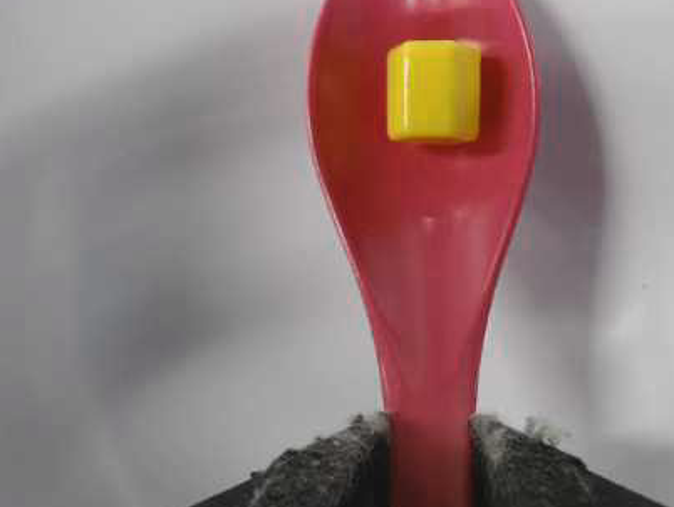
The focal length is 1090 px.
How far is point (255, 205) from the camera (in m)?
0.21
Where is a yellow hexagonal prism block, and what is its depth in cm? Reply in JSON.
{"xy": [433, 91], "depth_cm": 16.6}
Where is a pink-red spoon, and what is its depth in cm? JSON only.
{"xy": [430, 303], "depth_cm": 16.9}
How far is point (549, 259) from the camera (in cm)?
20.6
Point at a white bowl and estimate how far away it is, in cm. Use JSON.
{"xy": [121, 318], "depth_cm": 20.0}
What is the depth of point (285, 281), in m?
0.21
